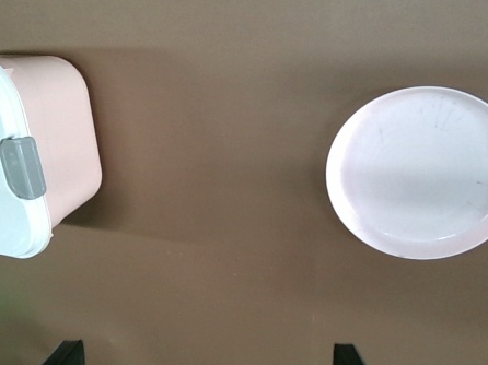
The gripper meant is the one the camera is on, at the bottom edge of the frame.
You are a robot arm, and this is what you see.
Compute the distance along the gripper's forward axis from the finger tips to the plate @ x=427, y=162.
27.3 cm

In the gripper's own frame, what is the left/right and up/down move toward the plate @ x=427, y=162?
Right: 20.2 cm, up: 6.7 cm

